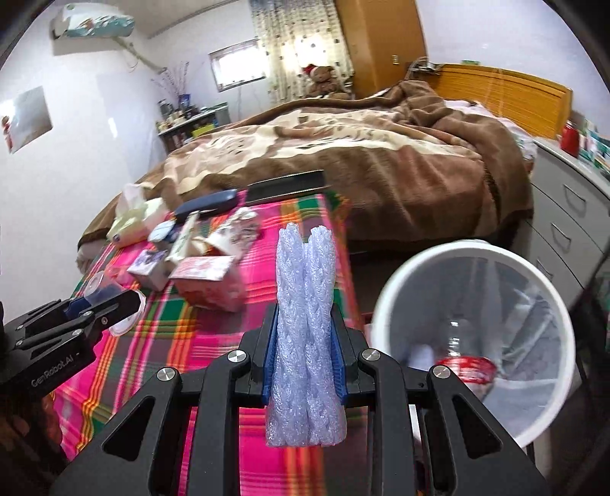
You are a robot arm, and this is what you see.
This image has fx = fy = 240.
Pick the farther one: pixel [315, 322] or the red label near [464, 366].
The red label near [464, 366], I'd say.
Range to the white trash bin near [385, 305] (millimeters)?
Its depth is about 205 mm.
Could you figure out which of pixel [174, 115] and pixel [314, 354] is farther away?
Pixel [174, 115], by depth.
